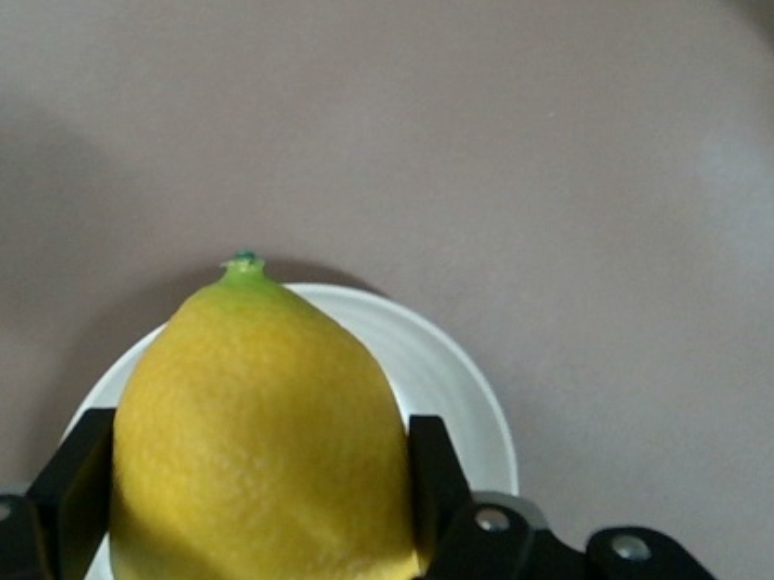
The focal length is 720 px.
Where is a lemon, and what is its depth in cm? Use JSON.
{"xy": [259, 515], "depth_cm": 12.6}
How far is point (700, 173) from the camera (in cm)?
34.6
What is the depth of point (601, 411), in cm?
34.5
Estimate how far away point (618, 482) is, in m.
0.349
